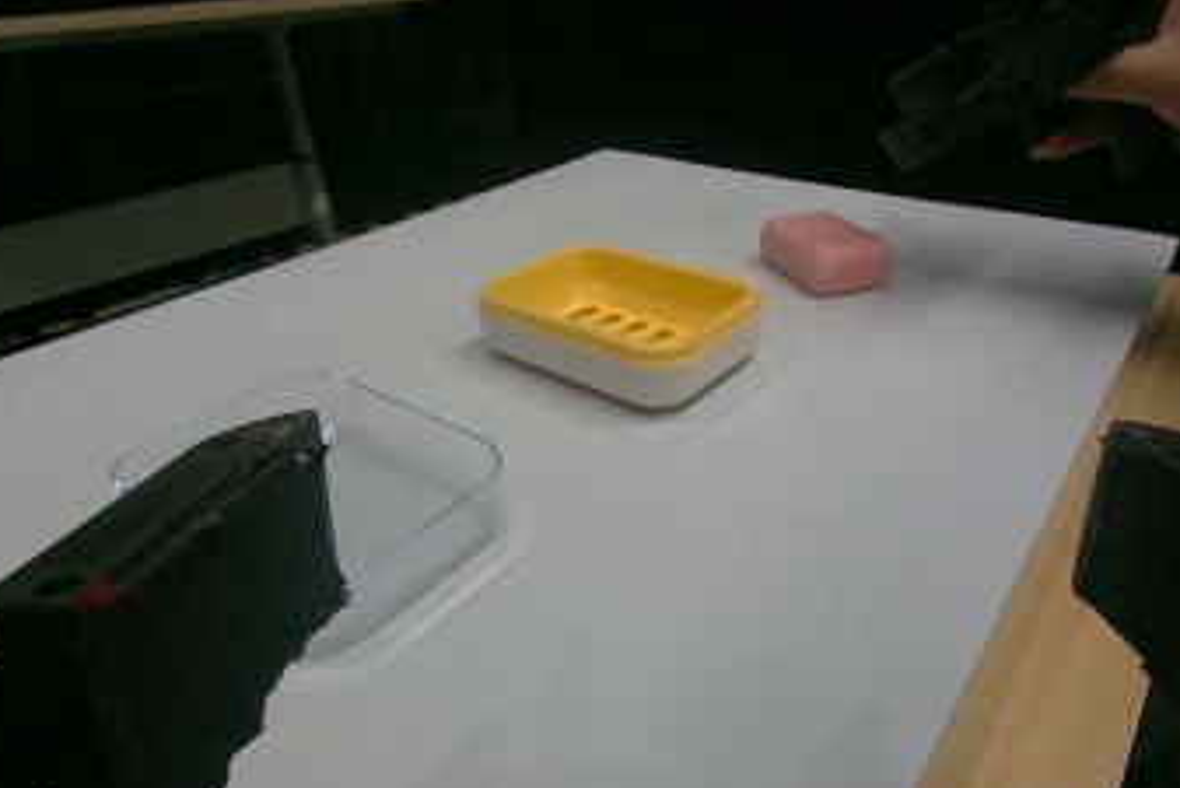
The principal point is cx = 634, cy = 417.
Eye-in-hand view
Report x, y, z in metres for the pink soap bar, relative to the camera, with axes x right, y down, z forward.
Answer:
[0.114, -0.099, 0.448]
